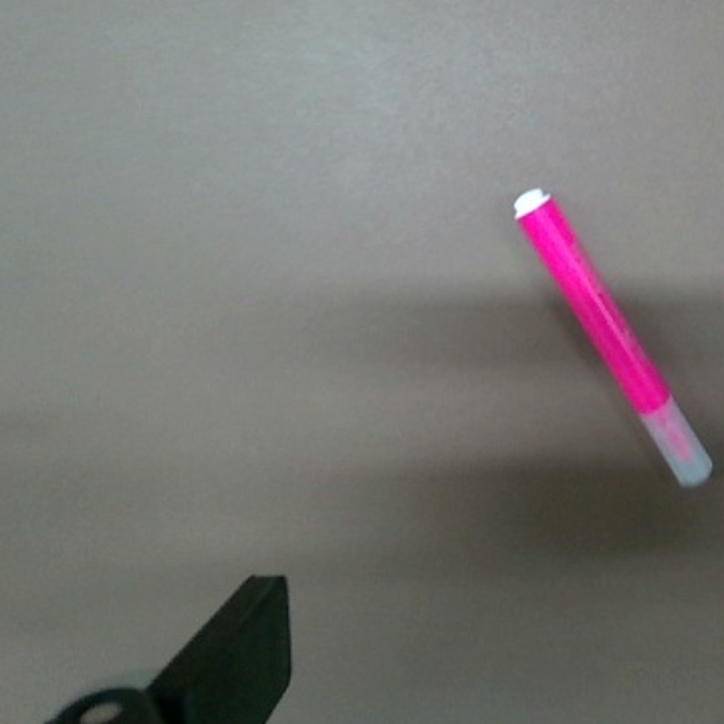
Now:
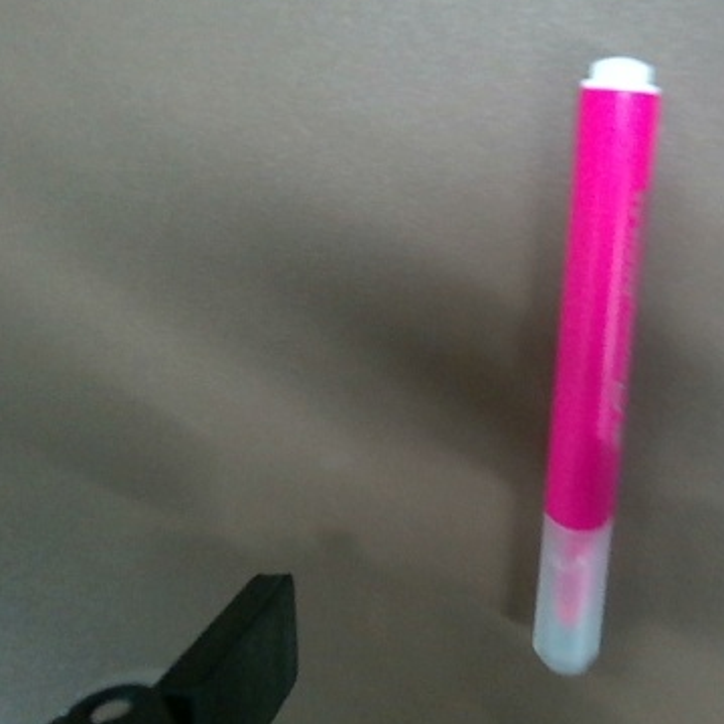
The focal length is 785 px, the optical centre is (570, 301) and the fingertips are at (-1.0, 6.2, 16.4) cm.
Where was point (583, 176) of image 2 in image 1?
[545, 255]
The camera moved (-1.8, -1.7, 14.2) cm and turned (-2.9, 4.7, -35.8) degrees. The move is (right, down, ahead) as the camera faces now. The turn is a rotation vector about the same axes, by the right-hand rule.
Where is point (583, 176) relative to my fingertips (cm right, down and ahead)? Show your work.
Same point in image 1: (545, 255)
Lens distortion: small
With the camera's turn undone = (545, 255) rotated by (2.9, -4.7, 35.8) degrees = (528, 192)
Disparity in x = 528 - 583 = -55 px
Pixels from centre = 528 - 570 = -42 px
Depth = (focal length * move right - pixels from centre * move ahead) / disparity = (785 * (-1.8) - (-42) * 14.2) / (-55) = (-1413 - (-596.4)) / (-55) = -816.6 / (-55) = 14.8 cm
Right of the camera = (x - centre x) * depth / focal length = (583 - 570) * 14.8 / 785 = 0.2 cm
Down from the camera = (y - centre y) * depth / focal length = (176 - 301) * 14.8 / 785 = -2.4 cm
Offset = (right, down, depth) - fingertips = (0.2, -2.4, 14.8) - (-1.0, 6.2, 16.4) = (1.2, -8.6, -1.6) cm
Between the fingers? no
